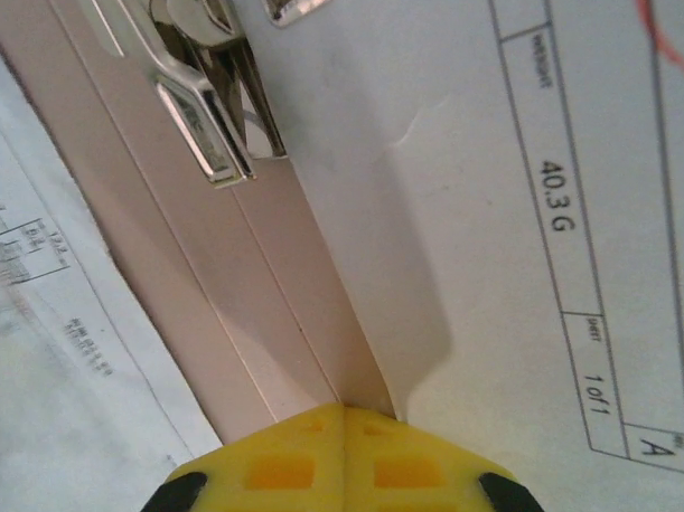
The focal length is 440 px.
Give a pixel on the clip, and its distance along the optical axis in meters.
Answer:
(208, 108), 0.057 meters

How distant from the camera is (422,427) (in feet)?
0.268

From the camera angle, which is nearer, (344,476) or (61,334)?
(344,476)

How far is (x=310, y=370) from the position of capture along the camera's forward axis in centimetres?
9.1

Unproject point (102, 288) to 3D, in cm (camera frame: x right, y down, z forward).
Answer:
(-5.7, 0.8, 10.4)

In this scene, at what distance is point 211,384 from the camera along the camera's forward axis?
110 mm

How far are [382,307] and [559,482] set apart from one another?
40mm

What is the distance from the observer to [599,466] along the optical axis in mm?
64

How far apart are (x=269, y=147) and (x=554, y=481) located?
6.9 centimetres

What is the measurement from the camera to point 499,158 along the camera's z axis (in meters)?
0.049

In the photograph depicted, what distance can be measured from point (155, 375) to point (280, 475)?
57mm

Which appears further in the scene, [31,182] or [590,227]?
[31,182]

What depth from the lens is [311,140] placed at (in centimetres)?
6.2

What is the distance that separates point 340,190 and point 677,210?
1.56 inches

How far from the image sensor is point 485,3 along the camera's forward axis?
0.043m

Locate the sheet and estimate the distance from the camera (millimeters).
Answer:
[522,209], 51 millimeters

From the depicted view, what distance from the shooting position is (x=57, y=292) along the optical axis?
0.338 feet

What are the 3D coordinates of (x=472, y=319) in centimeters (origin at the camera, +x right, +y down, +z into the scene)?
(1.9, 0.9, 6.3)

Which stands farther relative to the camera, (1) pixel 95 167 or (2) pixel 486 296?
(1) pixel 95 167
